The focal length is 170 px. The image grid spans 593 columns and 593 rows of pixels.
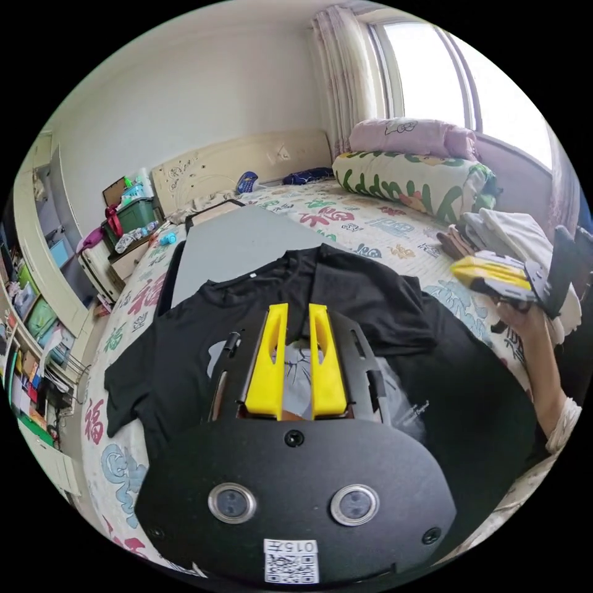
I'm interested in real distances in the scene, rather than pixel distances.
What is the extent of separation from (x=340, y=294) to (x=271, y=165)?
3.719 m

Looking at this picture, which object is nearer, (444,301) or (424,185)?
(444,301)

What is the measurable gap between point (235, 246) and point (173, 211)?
297.9 centimetres

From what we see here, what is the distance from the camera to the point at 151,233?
212.5 cm

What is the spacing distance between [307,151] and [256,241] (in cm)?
353.7

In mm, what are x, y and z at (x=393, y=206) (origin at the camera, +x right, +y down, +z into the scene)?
(912, -934, 1391)

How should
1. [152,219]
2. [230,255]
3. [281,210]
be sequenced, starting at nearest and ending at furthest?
[230,255] < [281,210] < [152,219]

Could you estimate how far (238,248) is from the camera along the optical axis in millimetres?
1038

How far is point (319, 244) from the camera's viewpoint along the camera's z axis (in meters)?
0.901

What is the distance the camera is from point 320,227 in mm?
1092

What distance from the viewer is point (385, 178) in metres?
1.346

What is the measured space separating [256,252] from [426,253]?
947 millimetres

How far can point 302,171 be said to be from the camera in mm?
2911

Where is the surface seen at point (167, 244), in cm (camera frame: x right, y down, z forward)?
(-154.3, -67.9, 161.6)

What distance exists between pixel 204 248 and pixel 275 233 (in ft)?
1.908

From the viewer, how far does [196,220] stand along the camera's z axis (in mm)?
2070

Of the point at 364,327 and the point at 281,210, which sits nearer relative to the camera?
the point at 364,327

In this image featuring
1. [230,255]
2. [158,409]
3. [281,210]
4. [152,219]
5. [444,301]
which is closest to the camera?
[158,409]

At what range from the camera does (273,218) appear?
1356mm

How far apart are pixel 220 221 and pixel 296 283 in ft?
5.096

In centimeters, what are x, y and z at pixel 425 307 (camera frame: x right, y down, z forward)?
(42.6, 1.6, 50.0)

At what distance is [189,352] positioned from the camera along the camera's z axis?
51.9cm

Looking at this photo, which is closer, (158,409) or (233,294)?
(158,409)
